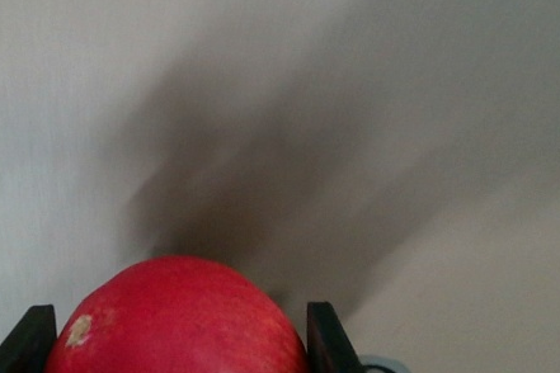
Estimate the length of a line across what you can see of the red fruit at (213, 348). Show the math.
True span ≈ 6.5 cm
Edge pixels: (53, 348), (302, 348)
Apparent span = 302 − 53 = 249 px
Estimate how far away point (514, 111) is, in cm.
15.3
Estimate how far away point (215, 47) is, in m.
0.16
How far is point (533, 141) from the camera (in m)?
0.16
